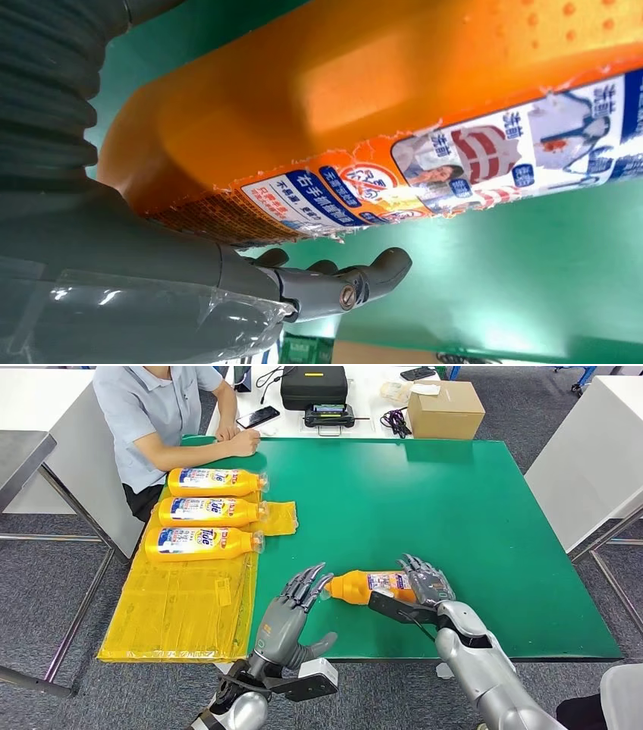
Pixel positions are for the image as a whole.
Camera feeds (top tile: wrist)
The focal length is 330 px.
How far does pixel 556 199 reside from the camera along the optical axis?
20.1 cm

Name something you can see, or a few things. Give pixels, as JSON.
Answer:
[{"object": "bottle", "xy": [395, 99]}]
